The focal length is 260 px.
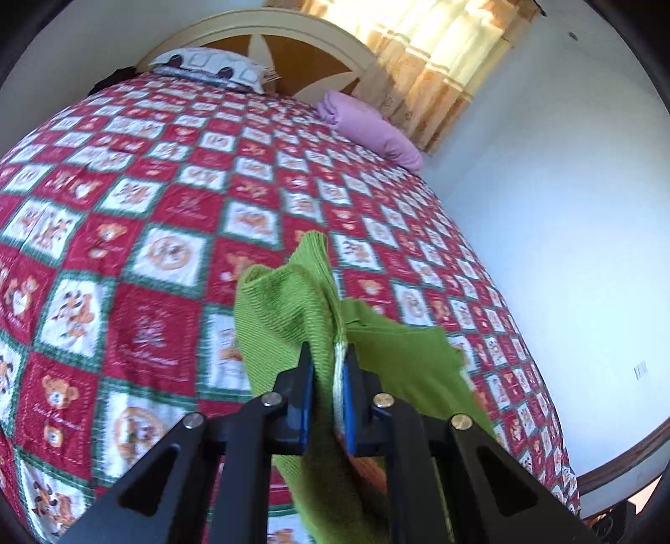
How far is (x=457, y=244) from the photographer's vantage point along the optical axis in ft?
2.694

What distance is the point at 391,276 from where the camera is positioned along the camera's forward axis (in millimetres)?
436

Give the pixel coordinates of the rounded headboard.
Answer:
(268, 37)

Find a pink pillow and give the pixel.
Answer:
(369, 129)

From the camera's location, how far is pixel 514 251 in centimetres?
143.1

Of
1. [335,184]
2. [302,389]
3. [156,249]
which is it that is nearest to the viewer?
[302,389]

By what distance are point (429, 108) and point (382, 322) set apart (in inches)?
65.96

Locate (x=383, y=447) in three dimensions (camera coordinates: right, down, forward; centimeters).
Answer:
(1.7, 4.8, 6.4)

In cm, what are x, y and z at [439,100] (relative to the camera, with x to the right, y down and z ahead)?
(75.3, -123.6, 125.6)

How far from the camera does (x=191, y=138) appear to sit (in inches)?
17.02

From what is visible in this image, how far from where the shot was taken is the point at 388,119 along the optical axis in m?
1.353

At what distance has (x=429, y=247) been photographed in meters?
0.646

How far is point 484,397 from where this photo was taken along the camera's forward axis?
14.23 inches

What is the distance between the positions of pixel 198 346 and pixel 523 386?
0.685 m

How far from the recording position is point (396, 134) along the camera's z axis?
106.8 cm

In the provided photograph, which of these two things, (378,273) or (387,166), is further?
(387,166)

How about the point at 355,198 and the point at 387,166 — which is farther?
the point at 387,166

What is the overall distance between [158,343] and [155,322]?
0.021 m

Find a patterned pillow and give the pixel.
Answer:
(213, 67)

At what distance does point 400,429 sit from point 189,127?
0.676m
